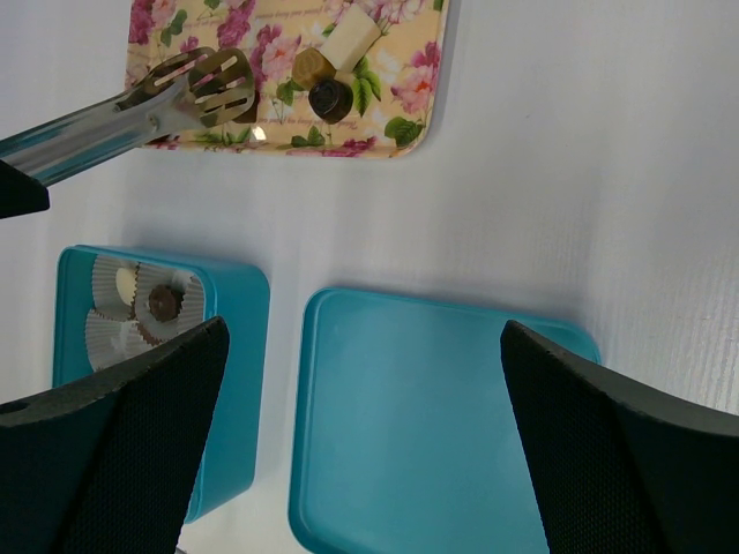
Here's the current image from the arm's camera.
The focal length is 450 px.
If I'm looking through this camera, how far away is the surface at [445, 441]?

about 27.6 cm

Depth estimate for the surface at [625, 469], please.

about 7.8 cm

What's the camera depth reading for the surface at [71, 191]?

about 46.8 cm

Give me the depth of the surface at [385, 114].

about 28.8 cm

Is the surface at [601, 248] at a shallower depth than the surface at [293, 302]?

yes

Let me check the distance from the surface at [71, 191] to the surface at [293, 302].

about 31.2 cm

